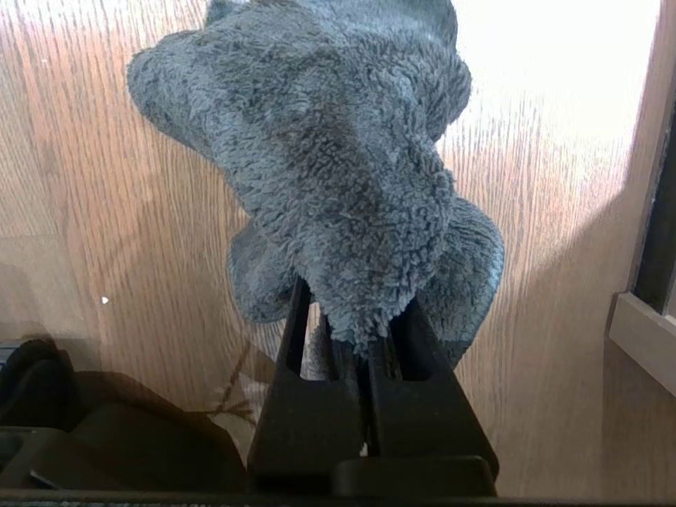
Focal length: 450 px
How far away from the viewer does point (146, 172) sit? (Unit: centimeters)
Looks like 43.5 cm.
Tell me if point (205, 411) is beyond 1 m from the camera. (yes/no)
No
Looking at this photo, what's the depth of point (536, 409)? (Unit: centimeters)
I'd say 54.7 cm.
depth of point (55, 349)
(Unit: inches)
I'd estimate 19.4 in.
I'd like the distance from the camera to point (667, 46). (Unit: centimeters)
40.2 cm, roughly.
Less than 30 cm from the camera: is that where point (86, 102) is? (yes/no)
No
